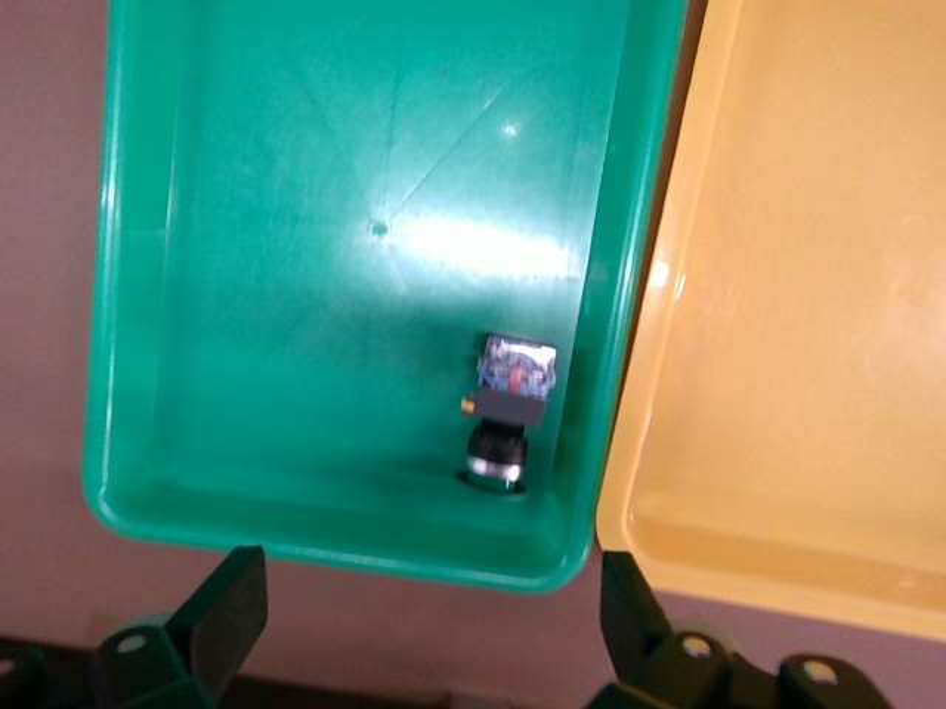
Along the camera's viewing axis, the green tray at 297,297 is 289 mm out.
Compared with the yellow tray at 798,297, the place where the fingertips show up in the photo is lower.
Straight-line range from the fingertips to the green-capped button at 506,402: 113 mm.
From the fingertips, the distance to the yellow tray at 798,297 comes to 232 mm.
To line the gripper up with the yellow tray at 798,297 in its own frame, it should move 175 mm right and 75 mm up.
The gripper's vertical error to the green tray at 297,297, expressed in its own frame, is 75 mm up.
